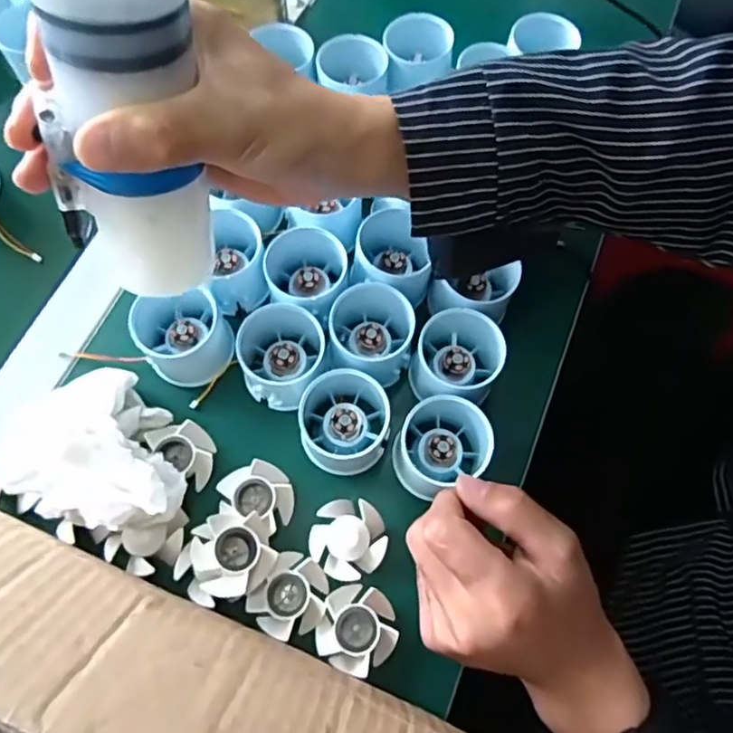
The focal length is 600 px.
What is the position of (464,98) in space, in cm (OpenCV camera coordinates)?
(4.7, -13.0, 28.2)

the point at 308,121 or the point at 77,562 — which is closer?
the point at 308,121

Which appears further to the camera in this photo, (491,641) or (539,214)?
(539,214)

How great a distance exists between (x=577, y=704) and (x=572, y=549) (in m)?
0.086

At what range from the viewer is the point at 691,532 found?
0.510m

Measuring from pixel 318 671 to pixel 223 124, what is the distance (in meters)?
0.250

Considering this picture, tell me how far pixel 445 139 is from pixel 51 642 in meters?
0.281

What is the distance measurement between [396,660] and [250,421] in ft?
0.541

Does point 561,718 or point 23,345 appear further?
point 23,345

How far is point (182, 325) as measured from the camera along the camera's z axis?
37.9cm

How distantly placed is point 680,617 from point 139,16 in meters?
0.532

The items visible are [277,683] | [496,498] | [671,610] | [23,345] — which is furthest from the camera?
[671,610]

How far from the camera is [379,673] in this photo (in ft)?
1.137

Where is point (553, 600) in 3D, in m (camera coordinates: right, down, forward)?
(0.091, 0.113, 0.302)

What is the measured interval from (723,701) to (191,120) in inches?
19.78

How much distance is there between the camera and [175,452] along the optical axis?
0.371 m

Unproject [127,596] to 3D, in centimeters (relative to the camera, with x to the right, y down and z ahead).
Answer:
(-11.3, 10.7, 29.3)

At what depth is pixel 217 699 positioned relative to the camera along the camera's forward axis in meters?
0.262

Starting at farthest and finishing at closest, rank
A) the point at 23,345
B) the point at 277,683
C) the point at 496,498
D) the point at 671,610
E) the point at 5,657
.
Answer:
the point at 671,610, the point at 23,345, the point at 496,498, the point at 277,683, the point at 5,657

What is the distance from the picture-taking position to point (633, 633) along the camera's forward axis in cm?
50.4

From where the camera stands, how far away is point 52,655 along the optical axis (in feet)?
0.845

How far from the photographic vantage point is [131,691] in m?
0.253

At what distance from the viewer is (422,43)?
0.456 m
